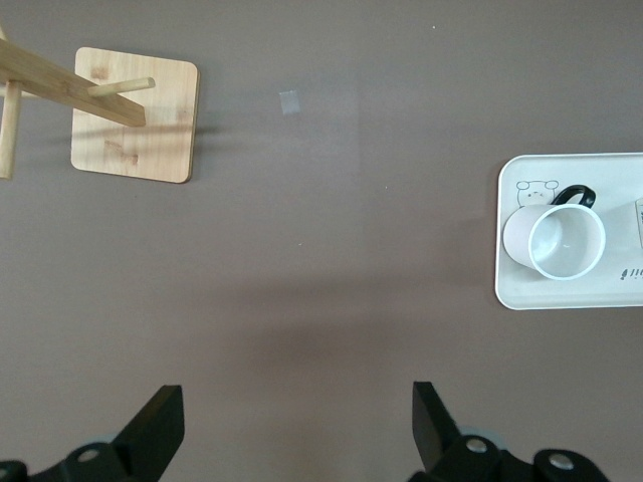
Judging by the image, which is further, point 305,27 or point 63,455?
point 63,455

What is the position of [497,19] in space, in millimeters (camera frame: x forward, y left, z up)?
(515, -231, 302)

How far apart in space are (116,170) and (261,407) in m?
0.399

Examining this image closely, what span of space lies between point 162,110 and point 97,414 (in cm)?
45.9

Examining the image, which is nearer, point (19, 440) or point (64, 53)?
point (64, 53)

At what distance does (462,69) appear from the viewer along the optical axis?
524 mm

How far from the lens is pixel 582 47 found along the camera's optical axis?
0.521 metres

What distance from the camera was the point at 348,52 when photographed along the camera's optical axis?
520mm

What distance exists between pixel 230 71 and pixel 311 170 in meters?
0.171

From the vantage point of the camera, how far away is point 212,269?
0.556 meters

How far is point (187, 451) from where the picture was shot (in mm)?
594

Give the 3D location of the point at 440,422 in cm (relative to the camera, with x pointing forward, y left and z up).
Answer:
(11.7, -3.5, -5.4)

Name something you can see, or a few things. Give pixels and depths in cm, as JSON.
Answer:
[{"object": "tray", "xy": [517, 291], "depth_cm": 56.2}, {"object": "cup", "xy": [563, 241], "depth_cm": 55.5}]

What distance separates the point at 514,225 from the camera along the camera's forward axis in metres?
0.539

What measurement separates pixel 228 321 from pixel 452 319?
12.90 inches

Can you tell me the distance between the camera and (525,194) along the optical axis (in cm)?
54.5

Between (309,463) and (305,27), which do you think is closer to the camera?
(305,27)

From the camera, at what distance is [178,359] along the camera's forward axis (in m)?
0.574
